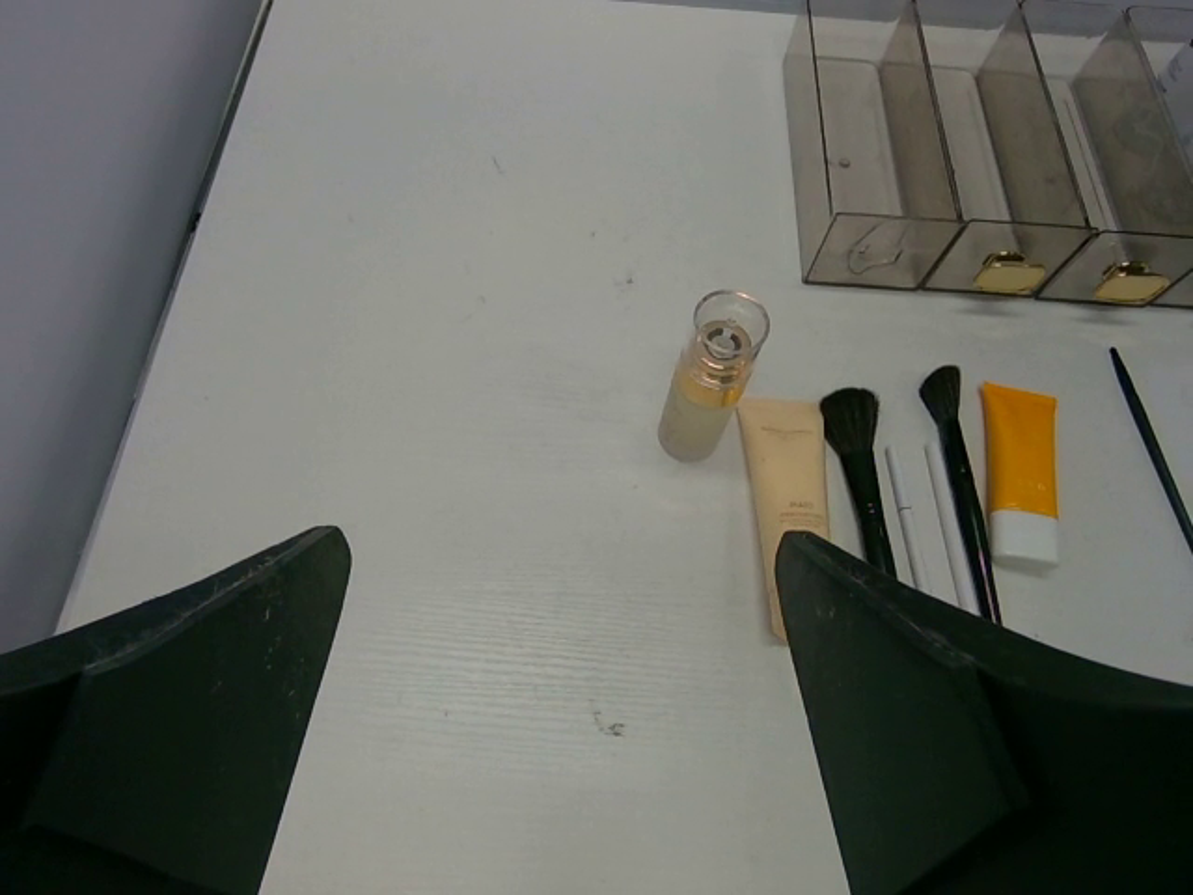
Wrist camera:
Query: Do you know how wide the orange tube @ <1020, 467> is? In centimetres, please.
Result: 3.7 centimetres.
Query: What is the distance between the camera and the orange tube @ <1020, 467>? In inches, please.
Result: 16.2 inches.
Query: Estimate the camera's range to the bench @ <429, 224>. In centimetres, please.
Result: 48.6 centimetres.
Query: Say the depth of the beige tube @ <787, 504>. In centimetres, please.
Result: 38.7 centimetres.
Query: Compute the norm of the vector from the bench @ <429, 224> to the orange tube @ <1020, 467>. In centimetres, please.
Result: 39.5 centimetres.
